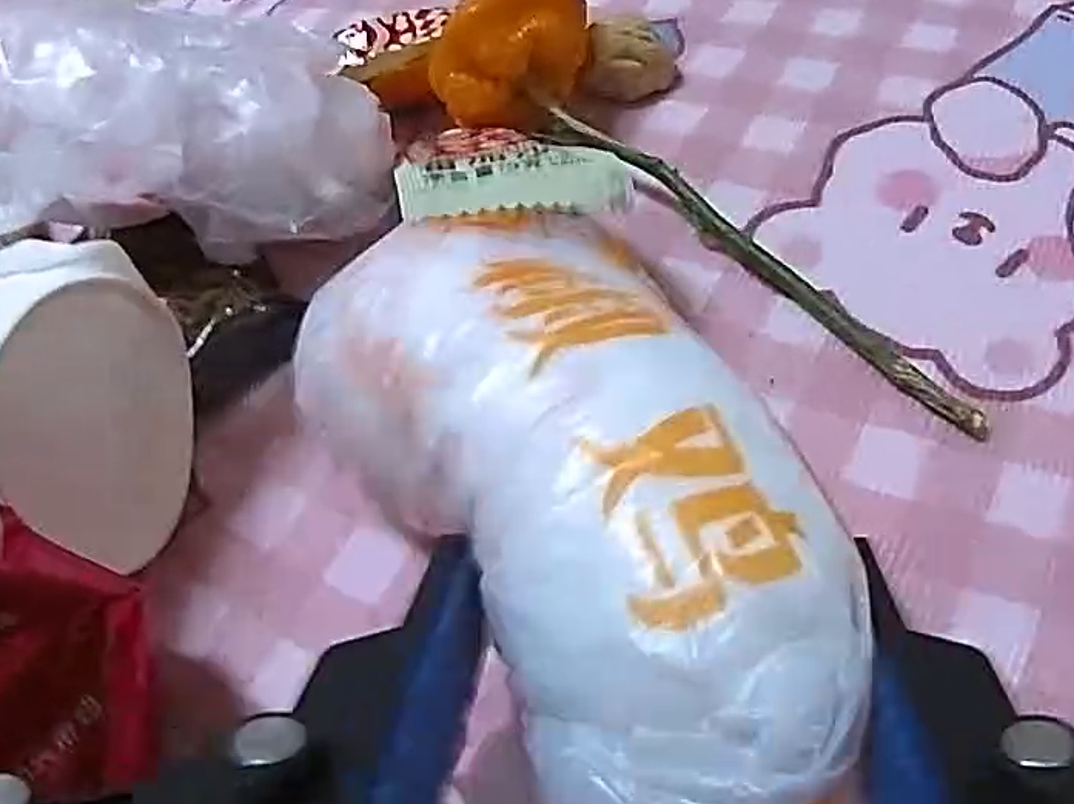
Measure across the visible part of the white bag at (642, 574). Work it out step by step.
True span ~ 4.1 cm
Edge pixels: (495, 645), (821, 488)
Span in the image = sqrt((821 - 495)**2 + (645 - 488)**2) = 362 px
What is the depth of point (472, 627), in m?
0.11
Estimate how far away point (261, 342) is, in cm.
17.9
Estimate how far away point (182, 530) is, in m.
0.16
